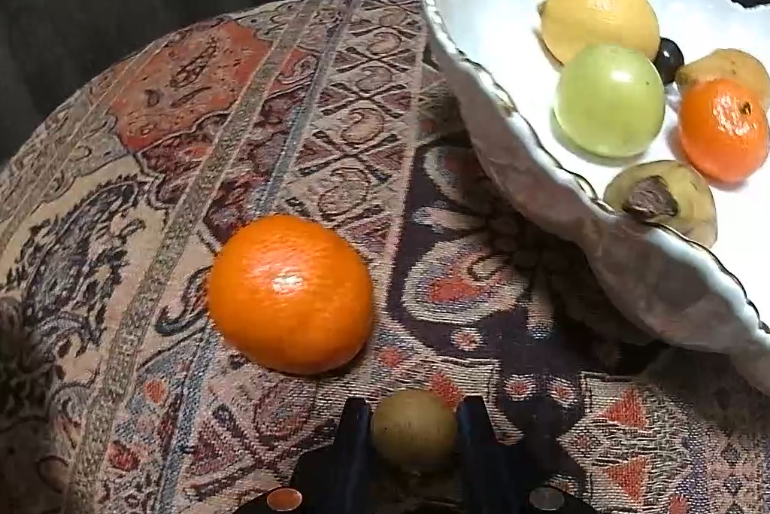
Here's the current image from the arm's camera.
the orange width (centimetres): 4
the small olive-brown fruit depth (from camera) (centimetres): 11
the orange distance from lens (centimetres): 11
